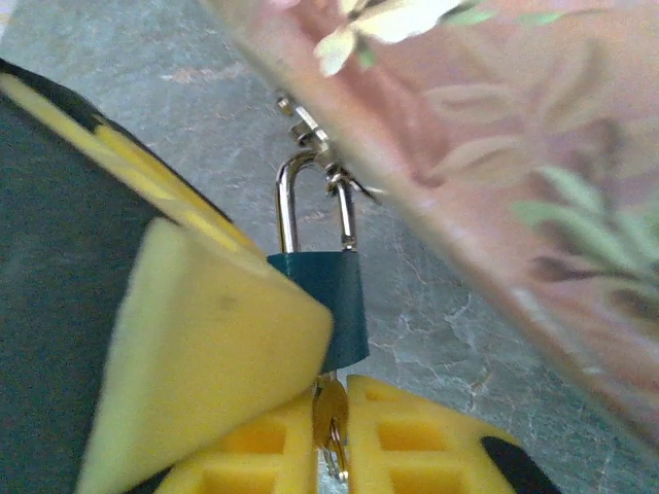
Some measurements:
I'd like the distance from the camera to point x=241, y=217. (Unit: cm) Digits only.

20.6

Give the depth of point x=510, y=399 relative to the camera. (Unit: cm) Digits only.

12.8

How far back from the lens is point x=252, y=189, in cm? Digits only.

20.6

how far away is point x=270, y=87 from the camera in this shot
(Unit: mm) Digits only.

215

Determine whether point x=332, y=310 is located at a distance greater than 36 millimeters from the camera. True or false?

true

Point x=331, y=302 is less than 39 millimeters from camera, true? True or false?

false

